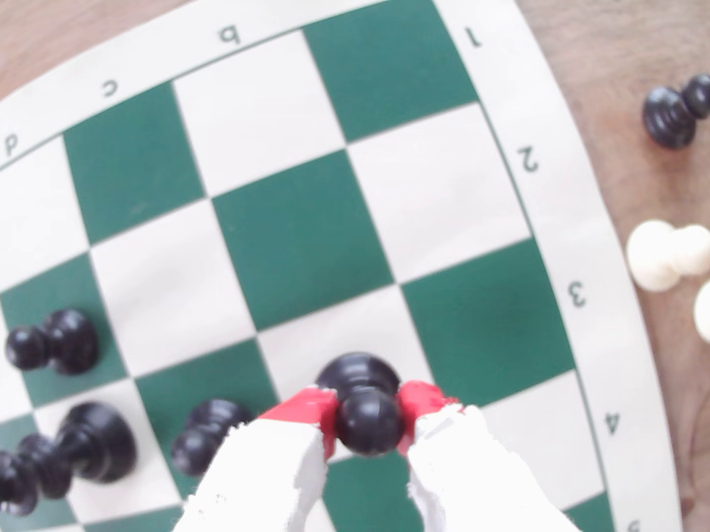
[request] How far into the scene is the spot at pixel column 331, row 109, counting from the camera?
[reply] Estimated at 15.3 cm.
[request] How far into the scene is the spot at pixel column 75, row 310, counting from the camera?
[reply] Estimated at 15.1 cm.
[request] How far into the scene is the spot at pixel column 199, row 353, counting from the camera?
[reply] Estimated at 15.2 cm.
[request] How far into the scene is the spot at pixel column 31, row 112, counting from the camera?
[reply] Estimated at 15.7 cm.
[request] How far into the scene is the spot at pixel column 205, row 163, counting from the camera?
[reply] Estimated at 15.4 cm.
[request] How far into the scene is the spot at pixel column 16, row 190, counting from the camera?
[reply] Estimated at 15.6 cm.
